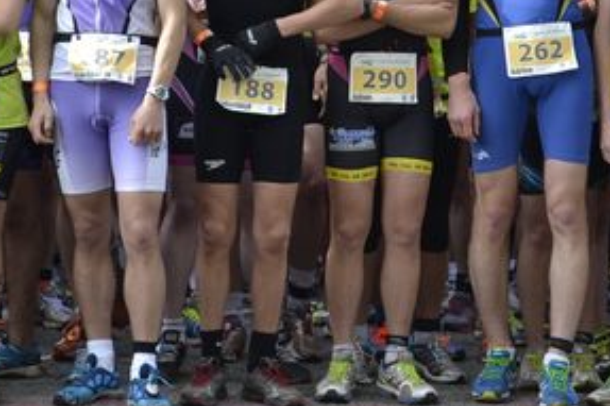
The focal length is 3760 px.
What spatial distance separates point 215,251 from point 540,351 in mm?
1639

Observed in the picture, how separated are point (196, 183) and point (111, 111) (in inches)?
26.5

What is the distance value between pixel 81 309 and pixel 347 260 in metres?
1.15

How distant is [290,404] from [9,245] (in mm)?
2180

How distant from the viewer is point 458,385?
16.4 meters

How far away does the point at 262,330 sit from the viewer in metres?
15.5

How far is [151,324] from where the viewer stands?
49.1ft

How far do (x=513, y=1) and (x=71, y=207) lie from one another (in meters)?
2.01

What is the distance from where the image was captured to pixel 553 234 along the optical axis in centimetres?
1571

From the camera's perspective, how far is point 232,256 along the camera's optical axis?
17.1 metres

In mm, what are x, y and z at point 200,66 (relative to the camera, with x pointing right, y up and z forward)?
(-433, 565, 15625)

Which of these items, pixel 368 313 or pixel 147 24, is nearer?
pixel 147 24

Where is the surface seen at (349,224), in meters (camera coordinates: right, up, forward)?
(0.19, -0.09, 15.68)

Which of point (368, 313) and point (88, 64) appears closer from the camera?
point (88, 64)

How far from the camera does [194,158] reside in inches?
627

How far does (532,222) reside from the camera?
1622 centimetres

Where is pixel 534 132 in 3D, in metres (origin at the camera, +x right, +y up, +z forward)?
(0.98, 0.30, 16.11)

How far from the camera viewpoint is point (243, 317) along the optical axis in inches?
717

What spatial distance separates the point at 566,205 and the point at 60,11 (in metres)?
2.23

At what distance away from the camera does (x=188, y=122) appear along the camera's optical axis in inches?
645
